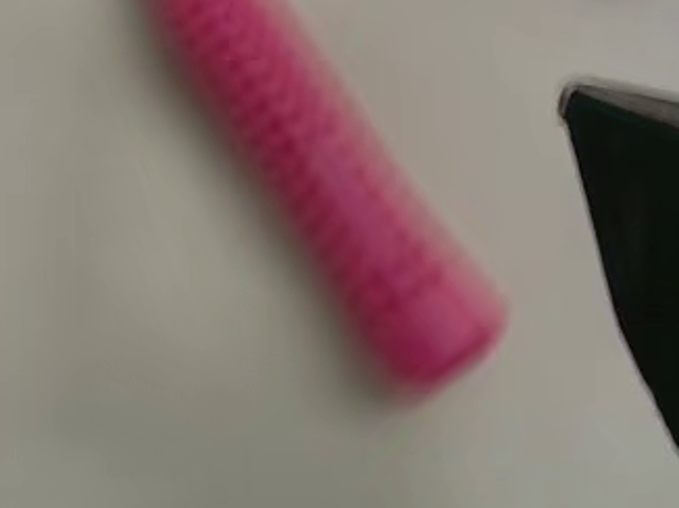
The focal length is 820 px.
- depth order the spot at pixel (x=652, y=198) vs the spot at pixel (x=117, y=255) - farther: the spot at pixel (x=117, y=255)
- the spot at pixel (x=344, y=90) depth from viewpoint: 156mm
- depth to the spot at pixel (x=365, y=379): 138mm
